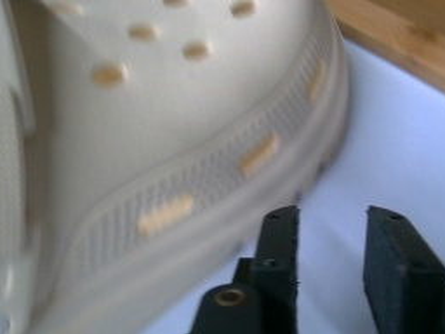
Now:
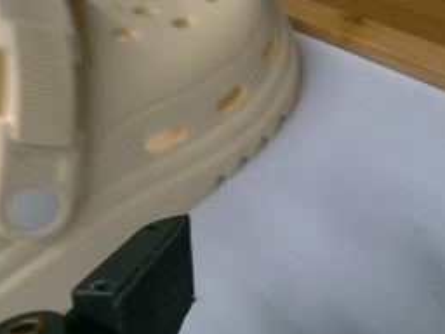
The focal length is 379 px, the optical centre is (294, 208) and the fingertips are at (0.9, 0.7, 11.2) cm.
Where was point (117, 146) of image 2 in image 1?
[96, 233]
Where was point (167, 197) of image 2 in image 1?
[168, 278]
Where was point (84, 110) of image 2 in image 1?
[43, 194]
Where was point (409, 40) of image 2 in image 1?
out of view
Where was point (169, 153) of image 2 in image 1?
[170, 231]
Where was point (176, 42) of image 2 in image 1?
[185, 83]
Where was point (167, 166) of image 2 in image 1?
[168, 244]
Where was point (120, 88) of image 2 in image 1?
[100, 157]
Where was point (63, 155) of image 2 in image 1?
[10, 262]
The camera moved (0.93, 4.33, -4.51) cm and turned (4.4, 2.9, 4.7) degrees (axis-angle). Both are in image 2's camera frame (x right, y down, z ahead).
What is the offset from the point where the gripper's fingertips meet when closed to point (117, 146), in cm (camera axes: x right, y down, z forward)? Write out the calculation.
In image 1: (96, 233)
Lens distortion: small
Corrected for the turn = (96, 233) rotated by (-4.4, -2.9, -4.7) degrees = (73, 281)
Disparity in y = 281 − 146 = 135 px
Pixels from centre = 281 − 208 = 73 px
Depth = (focal length × move down − pixels from centre × move ahead) / disparity = (379 × 4.33 − 73 × (-4.51)) / 135 = (1641.07 − (-329.23)) / 135 = 1970.3 / 135 = 14.6 cm
Right of the camera = (x − centre x) × depth / focal length = (117 − 294) × 14.6 / 379 = -6.8 cm
Down from the camera = (y − centre y) × depth / focal length = (146 − 208) × 14.6 / 379 = -2.4 cm
Offset = (right, down, depth) − fingertips = (-6.8, -2.4, 14.6) − (0.9, 0.7, 11.2) = (-7.7, -3.1, 3.4) cm
Would closing now pinch that exact spot? no
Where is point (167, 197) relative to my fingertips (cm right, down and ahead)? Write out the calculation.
In image 1: (168, 278)
Lens distortion: small
Corrected for the turn = (168, 278) rotated by (-4.4, -2.9, -4.7) degrees = (151, 322)
Disparity in y = 322 − 197 = 125 px
Pixels from centre = 322 − 208 = 114 px
Depth = (focal length × move down − pixels from centre × move ahead) / disparity = (379 × 4.33 − 114 × (-4.51)) / 125 = (1641.07 − (-514.14)) / 125 = 2155.21 / 125 = 17.2 cm
Right of the camera = (x − centre x) × depth / focal length = (167 − 294) × 17.2 / 379 = -5.8 cm
Down from the camera = (y − centre y) × depth / focal length = (197 − 208) × 17.2 / 379 = -0.5 cm
Offset = (right, down, depth) − fingertips = (-5.8, -0.5, 17.2) − (0.9, 0.7, 11.2) = (-6.7, -1.2, 6.0) cm
Would closing now pinch that exact spot? no
